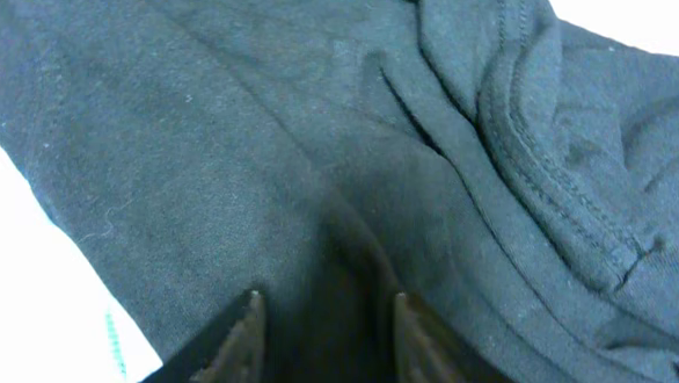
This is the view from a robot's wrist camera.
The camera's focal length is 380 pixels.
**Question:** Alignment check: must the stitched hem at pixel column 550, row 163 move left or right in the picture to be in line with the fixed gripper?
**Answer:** left

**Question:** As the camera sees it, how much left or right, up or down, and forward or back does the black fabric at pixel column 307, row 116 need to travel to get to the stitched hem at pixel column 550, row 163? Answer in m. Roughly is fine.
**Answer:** right 0.07 / down 0.01 / back 0.01

